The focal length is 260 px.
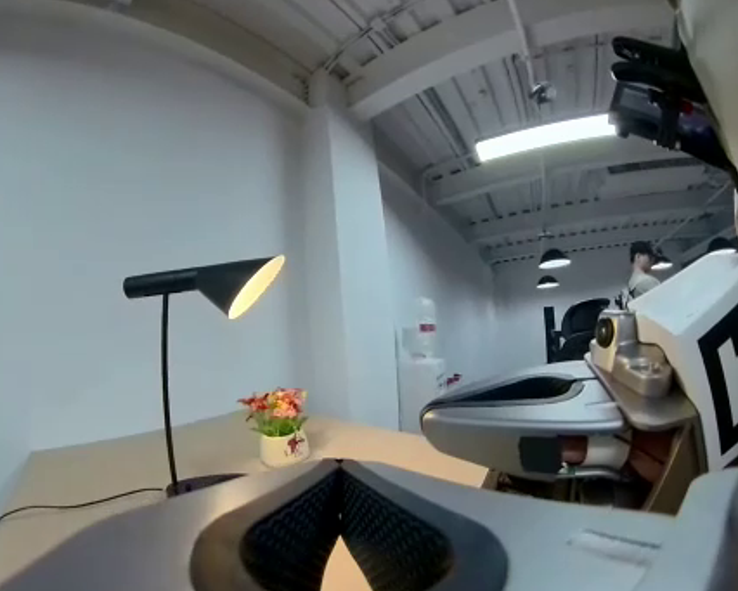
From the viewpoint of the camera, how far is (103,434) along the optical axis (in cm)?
53.3

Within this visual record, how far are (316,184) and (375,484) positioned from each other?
162.8 centimetres

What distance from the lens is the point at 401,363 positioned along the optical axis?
1.897 metres

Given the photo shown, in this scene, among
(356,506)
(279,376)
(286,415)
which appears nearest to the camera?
(356,506)

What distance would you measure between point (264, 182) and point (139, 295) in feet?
3.693

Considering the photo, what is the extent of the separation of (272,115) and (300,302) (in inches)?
47.37

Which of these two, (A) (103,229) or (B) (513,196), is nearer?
(A) (103,229)

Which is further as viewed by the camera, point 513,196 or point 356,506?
point 513,196

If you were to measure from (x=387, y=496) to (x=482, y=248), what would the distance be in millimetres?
5907

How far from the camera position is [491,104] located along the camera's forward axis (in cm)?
216.5

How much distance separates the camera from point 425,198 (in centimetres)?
320.7

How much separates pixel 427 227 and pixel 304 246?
7.251 feet

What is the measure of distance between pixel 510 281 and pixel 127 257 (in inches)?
230.20

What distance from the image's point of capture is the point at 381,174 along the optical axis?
8.388 ft

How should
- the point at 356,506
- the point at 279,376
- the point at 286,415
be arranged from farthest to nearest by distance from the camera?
the point at 279,376 > the point at 286,415 > the point at 356,506

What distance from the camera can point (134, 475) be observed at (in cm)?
38.3

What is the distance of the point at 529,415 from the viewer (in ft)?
0.339

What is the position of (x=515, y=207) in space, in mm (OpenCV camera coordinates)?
(2569, -1579, 4326)

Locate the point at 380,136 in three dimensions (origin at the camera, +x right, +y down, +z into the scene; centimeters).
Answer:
(14.2, -162.4, 251.0)

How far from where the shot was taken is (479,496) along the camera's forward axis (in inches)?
2.49

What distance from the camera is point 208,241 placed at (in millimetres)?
1015

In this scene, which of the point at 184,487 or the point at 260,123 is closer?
the point at 184,487

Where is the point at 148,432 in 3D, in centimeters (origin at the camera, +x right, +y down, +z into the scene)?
(-78.1, 47.4, 65.6)
